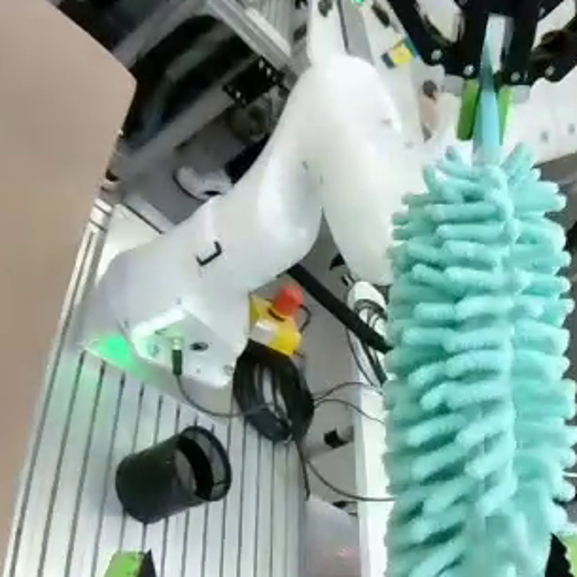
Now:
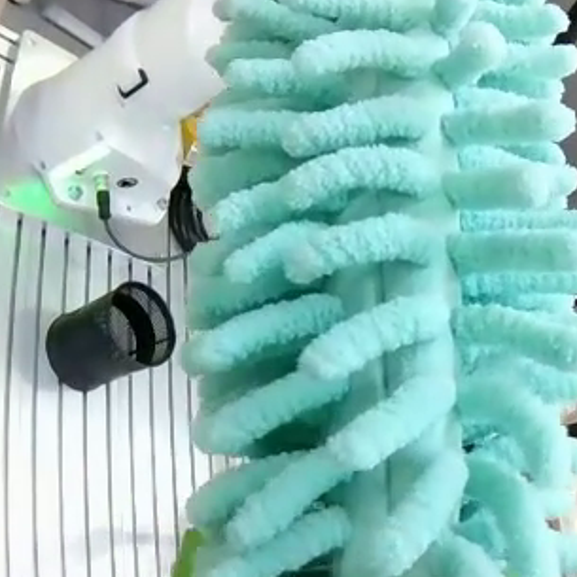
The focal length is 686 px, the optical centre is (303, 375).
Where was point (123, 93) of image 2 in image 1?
[201, 262]
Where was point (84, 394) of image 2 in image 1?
[144, 525]
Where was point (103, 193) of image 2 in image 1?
[177, 353]
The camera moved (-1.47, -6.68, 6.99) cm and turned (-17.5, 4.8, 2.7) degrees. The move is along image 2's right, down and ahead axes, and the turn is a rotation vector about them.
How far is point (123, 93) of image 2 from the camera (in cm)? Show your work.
In image 1: (201, 262)
Lens distortion: too large to triangulate
Depth by eye ≈ 58.3 cm
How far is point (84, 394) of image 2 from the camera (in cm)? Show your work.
In image 1: (144, 525)
Lens distortion: too large to triangulate
Depth by eye ≈ 66.5 cm
